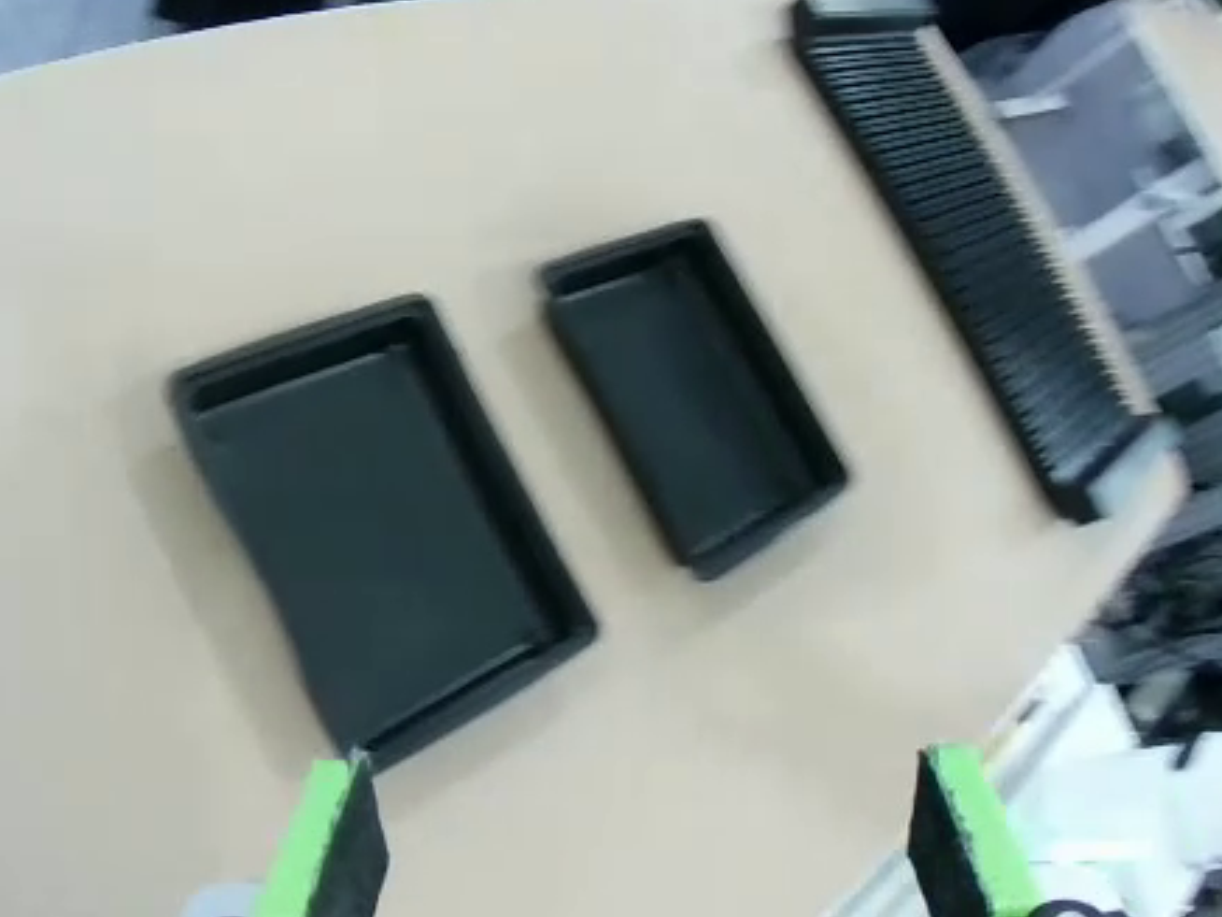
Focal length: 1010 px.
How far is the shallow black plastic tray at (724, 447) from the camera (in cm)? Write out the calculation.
True size ≈ 18.9 cm
Edges: (615, 241), (773, 539)
Size in the image = √((773 − 615)² + (539 − 241)²) = 337 px
Depth = focal length × true size ÷ size in the image = 1010 × 18.9 ÷ 337 = 56.6 cm
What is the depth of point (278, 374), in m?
0.441
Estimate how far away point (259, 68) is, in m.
0.504
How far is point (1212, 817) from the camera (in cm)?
70.5
